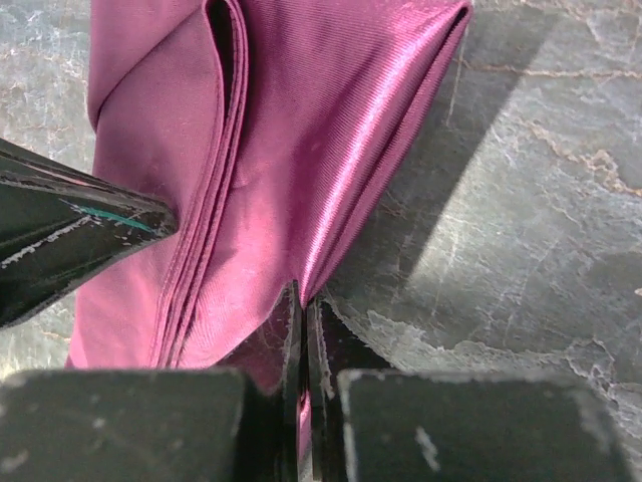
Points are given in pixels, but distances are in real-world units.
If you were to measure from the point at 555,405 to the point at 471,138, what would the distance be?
0.353 ft

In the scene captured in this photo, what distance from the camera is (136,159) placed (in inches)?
7.67

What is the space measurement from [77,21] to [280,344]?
9.17 inches

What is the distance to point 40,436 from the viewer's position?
30 millimetres

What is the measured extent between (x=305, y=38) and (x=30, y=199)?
11.1 centimetres

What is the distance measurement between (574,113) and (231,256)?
0.128 meters

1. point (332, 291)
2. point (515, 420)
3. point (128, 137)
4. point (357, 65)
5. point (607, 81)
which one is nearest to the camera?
point (515, 420)

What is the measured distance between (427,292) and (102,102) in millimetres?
167

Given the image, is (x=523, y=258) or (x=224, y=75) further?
(x=224, y=75)

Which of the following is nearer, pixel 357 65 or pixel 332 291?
pixel 357 65

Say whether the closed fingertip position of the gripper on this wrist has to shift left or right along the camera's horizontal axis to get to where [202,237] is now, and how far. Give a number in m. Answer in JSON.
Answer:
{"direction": "left", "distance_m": 0.045}

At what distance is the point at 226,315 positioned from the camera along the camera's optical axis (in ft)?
0.597

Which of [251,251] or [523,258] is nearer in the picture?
[523,258]

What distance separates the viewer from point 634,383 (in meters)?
0.112

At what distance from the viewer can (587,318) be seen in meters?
0.116

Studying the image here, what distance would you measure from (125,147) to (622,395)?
0.205 m

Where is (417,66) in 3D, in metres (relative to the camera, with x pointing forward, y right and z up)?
(0.118, 0.026, 0.047)

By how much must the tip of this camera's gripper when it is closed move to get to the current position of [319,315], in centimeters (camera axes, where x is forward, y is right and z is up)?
(-3.9, 0.5, -0.2)

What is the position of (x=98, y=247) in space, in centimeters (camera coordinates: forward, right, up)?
(17.1, -8.9, -0.3)

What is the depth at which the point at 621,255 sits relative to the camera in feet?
0.364

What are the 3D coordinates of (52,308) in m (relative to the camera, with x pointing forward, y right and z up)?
(0.271, -0.171, -0.043)

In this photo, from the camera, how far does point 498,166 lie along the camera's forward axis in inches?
4.91

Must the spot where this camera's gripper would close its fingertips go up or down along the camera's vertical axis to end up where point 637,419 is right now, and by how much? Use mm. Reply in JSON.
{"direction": "down", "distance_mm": 28}

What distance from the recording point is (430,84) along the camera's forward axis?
0.389 feet

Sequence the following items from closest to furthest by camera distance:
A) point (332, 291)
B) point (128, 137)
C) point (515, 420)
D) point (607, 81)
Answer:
1. point (515, 420)
2. point (607, 81)
3. point (332, 291)
4. point (128, 137)

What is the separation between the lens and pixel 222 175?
0.174 m

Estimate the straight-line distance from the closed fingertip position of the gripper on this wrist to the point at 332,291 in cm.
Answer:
1.3
